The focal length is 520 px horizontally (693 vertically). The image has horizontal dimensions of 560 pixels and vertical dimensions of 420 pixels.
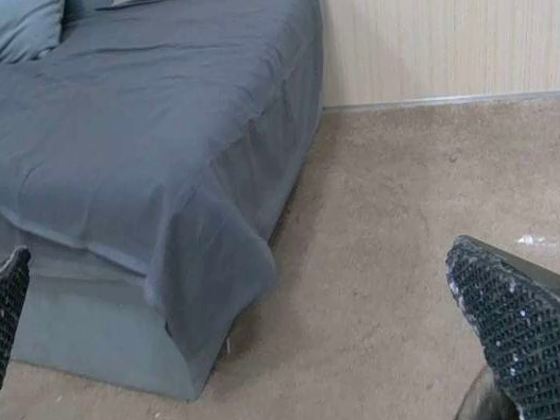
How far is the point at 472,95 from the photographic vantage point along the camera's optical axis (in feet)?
4.107

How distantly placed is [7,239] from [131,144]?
20.9 cm

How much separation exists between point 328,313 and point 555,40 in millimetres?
693

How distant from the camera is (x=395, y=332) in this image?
80.0 cm

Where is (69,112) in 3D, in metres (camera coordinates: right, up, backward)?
(-0.337, 0.118, -0.792)

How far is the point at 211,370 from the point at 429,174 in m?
0.534

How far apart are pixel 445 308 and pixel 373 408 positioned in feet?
0.615

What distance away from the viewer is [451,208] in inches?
38.98

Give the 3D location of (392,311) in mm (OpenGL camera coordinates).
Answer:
(168, -117, -833)

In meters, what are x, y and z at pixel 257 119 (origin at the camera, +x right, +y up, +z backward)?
(-0.036, 0.100, -0.776)

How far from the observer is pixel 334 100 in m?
1.342

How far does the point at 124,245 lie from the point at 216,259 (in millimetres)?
114

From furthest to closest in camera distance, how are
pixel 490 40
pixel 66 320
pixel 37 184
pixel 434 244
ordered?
pixel 490 40, pixel 434 244, pixel 66 320, pixel 37 184

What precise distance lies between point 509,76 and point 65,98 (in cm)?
93.5

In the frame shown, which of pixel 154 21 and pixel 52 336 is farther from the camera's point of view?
pixel 154 21

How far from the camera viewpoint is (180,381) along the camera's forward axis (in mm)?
746

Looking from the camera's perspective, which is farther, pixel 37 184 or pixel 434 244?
pixel 434 244

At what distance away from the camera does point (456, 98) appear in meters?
1.263

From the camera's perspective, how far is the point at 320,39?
3.847 ft

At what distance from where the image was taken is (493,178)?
3.381ft

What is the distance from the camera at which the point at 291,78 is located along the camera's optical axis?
36.91 inches

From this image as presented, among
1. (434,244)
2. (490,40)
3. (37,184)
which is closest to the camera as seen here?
(37,184)
